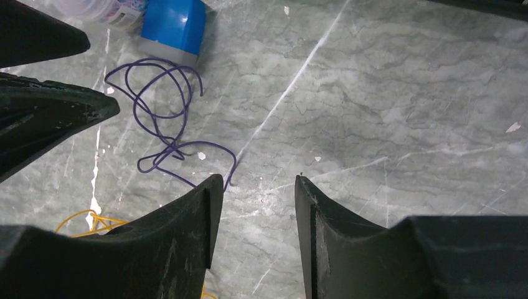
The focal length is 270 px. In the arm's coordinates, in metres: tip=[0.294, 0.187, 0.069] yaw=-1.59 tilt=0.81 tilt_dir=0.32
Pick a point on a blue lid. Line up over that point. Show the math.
Blue lid: pixel (175, 17)
Where the gripper would land: (287, 163)
Error right in the image ≈ -0.079 m
Error up in the image ≈ 0.108 m
Image right, in the arm's axes = (cos(yaw), sin(yaw)) = (cos(-1.59), sin(-1.59)) = (-0.019, -1.000)
Image up, in the arm's axes = (-sin(yaw), cos(yaw)) = (1.000, -0.019)
Move = error right · image right + error up · image up = -0.079 · (-0.019, -1.000) + 0.108 · (1.000, -0.019) = (0.110, 0.077) m
Goal = tip + move = (0.294, 0.187) + (0.110, 0.077) = (0.404, 0.264) m
Distance to move = √(0.110² + 0.077²) = 0.134 m
Lined up before moving (within 0.02 m)? 0.134 ≥ 0.02, so no
